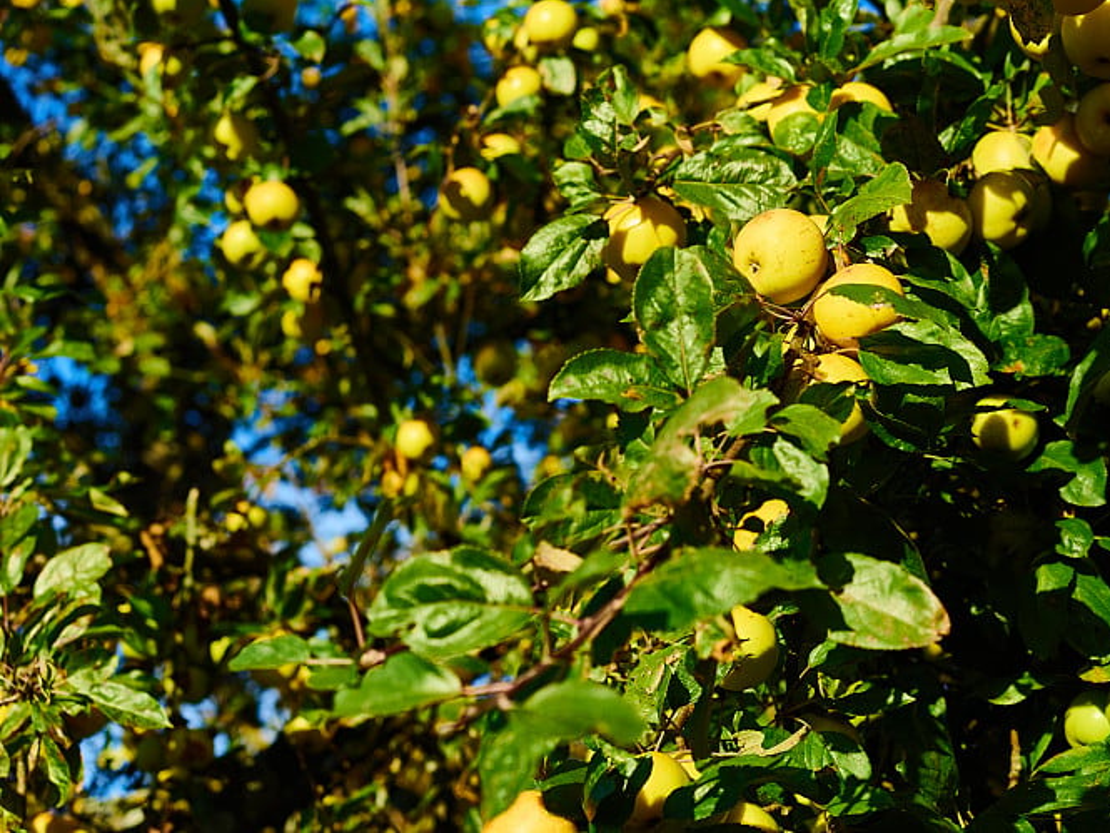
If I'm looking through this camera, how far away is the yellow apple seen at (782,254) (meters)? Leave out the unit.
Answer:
0.958
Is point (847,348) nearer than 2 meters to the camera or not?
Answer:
yes
